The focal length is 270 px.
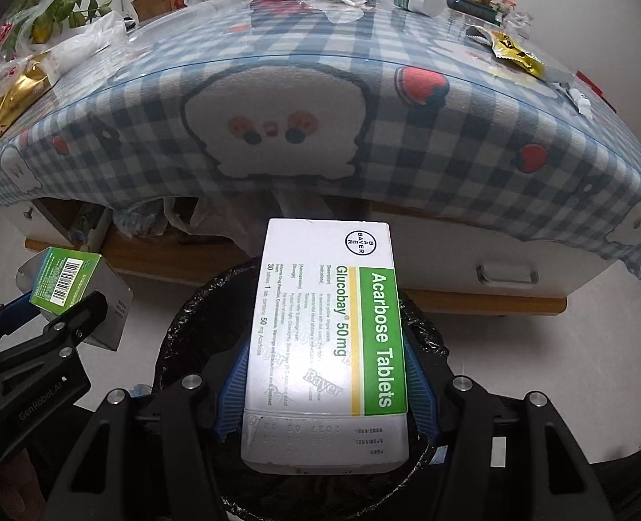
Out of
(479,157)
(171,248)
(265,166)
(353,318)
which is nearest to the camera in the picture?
(353,318)

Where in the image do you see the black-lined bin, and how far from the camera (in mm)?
(425, 327), 241 mm

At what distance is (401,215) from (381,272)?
14.0 centimetres

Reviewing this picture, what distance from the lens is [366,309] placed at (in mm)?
107

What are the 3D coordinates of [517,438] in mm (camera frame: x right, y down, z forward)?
(55, 50, 50)

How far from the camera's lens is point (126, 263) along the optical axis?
392 mm

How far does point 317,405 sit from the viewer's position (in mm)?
86

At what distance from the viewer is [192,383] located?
0.07m

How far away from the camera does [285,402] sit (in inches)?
3.38

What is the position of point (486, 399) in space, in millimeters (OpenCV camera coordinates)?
(48, 41, 61)

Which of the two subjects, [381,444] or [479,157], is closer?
[381,444]

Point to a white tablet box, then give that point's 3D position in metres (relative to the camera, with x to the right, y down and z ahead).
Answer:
(326, 350), at (0.002, 0.033, 0.097)

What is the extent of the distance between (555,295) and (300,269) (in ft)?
1.58

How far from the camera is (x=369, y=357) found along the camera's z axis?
96 mm

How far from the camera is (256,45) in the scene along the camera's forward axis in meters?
0.12

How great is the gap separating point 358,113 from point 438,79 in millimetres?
44

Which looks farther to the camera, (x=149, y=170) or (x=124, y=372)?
(x=124, y=372)

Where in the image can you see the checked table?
(412,159)

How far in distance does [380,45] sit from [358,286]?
137 mm

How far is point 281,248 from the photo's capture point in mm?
123
